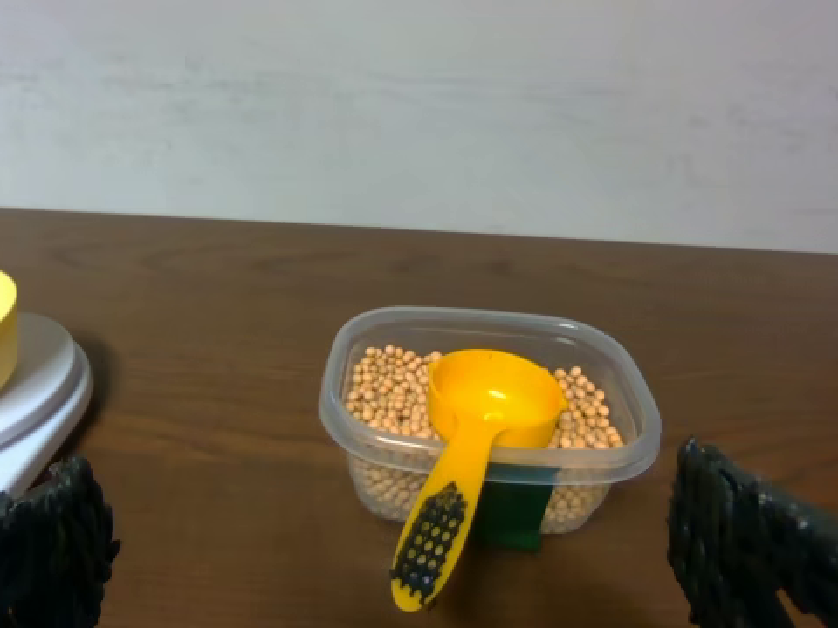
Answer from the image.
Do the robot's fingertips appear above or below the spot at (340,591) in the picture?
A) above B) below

A

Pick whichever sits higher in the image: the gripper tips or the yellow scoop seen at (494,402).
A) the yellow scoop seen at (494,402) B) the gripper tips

A

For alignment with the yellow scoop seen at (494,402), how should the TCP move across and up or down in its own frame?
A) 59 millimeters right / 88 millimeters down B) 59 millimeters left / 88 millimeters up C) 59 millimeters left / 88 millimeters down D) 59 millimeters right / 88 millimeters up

A

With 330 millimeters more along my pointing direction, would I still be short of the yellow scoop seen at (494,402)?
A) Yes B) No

B

